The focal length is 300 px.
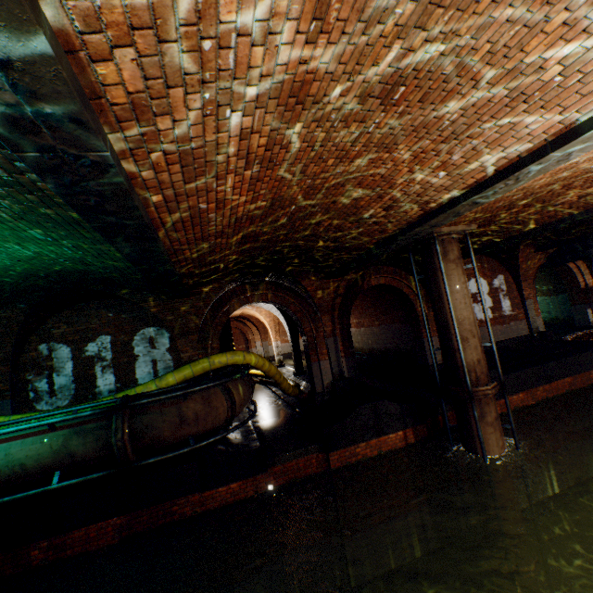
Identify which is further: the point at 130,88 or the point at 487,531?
the point at 487,531

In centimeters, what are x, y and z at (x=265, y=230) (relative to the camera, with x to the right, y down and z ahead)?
(-59, -126, 563)

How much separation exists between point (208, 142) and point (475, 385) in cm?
828

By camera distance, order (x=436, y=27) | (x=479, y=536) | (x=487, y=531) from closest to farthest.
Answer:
(x=436, y=27), (x=487, y=531), (x=479, y=536)

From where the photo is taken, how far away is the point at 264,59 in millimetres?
2021

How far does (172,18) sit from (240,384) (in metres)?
6.76

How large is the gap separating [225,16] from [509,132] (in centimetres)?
318

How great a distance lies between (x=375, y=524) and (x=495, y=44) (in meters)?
10.4

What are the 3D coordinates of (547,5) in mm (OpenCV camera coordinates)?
(1724, -2004, 2039)

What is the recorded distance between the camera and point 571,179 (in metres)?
5.78

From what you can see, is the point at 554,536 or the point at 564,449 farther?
the point at 564,449

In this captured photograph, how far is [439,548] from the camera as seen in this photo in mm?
8703

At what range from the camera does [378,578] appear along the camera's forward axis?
8086mm

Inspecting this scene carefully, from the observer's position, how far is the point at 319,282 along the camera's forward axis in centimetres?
1032

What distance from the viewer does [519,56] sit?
2418 mm

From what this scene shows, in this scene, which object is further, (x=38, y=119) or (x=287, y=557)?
(x=287, y=557)

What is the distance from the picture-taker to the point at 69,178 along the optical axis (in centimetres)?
230

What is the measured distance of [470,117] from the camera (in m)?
3.07

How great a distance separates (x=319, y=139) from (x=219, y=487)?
8105mm

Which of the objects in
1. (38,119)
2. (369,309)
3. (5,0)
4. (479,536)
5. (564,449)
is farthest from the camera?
(369,309)

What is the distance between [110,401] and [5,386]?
460 cm

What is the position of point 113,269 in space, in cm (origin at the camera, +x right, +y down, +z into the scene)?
(-356, -53, 576)

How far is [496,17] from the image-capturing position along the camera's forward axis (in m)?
2.09
